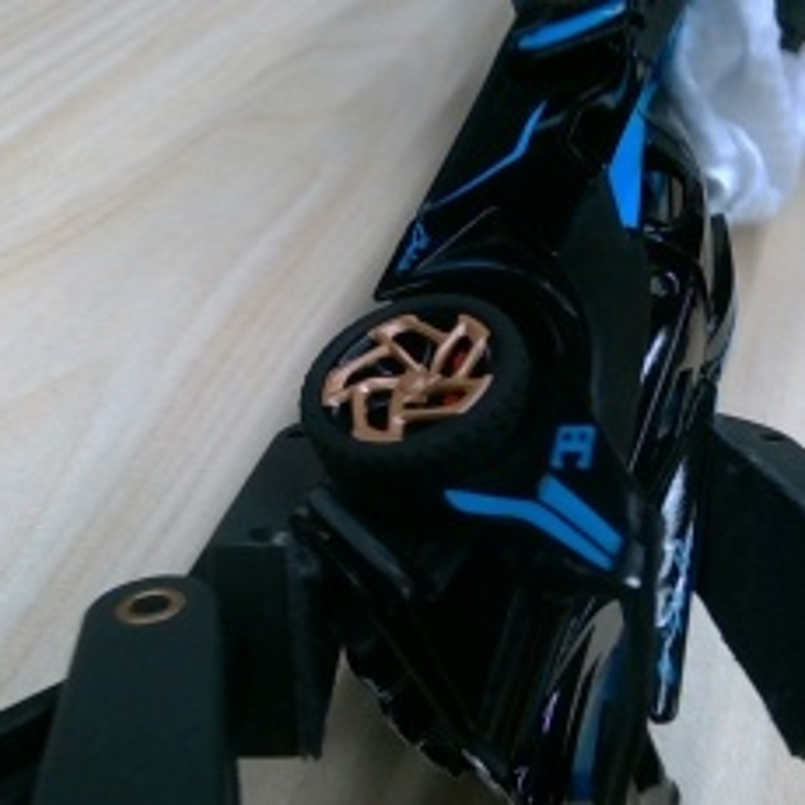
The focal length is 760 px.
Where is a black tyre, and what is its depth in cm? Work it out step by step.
Location: (418, 376)
Endpoints: (315, 446), (521, 343)
Size in the image = sqrt((521 - 315)^2 + (446 - 343)^2) = 230 px
Real size ≈ 2.4 cm
Depth = focal length * real size / size in the image = 760 * 2.4 / 230 = 7.9 cm
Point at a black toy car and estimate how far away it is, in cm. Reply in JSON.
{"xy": [505, 400], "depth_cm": 7.7}
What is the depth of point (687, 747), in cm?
11.9
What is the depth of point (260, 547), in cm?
7.0
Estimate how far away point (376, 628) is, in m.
0.08
